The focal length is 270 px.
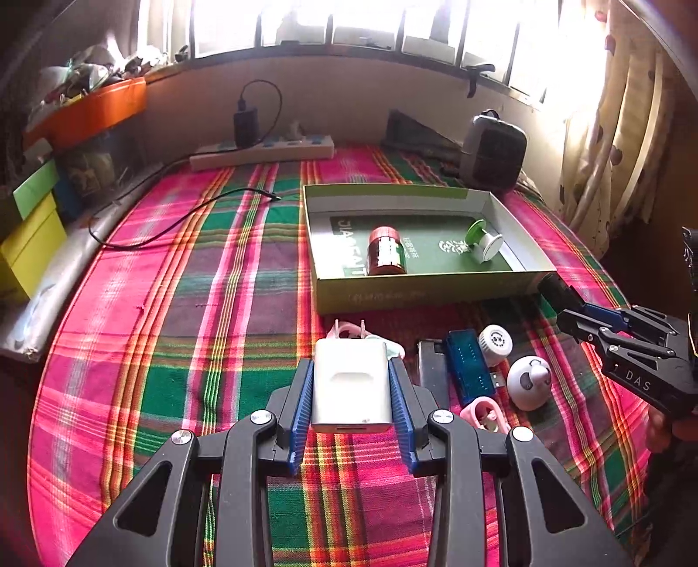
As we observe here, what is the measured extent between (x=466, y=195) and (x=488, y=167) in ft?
0.448

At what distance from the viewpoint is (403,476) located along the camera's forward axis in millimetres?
126

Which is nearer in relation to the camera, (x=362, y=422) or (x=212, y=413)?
(x=362, y=422)

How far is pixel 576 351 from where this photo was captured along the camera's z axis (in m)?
0.191

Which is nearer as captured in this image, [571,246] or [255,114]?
[571,246]

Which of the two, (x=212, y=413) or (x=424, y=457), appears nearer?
(x=424, y=457)

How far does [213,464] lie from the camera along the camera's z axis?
0.061m

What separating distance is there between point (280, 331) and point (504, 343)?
0.540 feet

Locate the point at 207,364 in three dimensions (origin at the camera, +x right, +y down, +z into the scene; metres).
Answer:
(-0.097, 0.047, 0.162)

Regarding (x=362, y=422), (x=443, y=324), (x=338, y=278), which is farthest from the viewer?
(x=443, y=324)

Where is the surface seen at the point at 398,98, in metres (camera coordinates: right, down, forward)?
(0.104, -0.408, 0.440)

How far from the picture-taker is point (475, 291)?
0.209 meters

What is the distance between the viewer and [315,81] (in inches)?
15.67

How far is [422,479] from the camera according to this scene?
0.125 meters

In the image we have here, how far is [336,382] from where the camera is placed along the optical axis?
105 mm

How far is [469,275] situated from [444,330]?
0.153 ft

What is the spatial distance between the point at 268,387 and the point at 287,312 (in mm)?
61

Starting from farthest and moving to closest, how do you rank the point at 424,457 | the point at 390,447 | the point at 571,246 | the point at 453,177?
the point at 453,177
the point at 571,246
the point at 390,447
the point at 424,457

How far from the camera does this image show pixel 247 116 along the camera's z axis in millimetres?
354

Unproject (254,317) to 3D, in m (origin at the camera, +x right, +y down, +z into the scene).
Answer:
(-0.070, 0.016, 0.193)

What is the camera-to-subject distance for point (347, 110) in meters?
0.452

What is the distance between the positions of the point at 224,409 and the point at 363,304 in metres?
0.120

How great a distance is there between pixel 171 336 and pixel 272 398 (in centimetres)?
13.8
